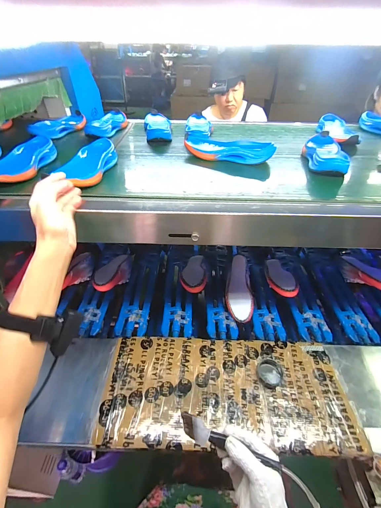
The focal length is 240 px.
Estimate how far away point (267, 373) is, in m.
0.58
